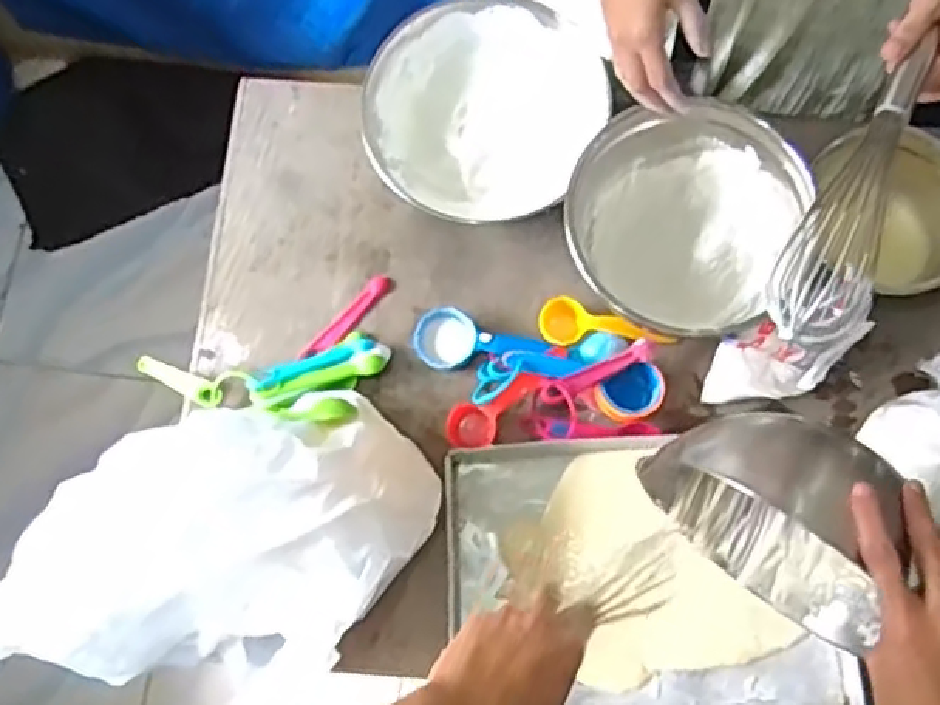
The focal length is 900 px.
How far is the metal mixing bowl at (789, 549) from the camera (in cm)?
68.5
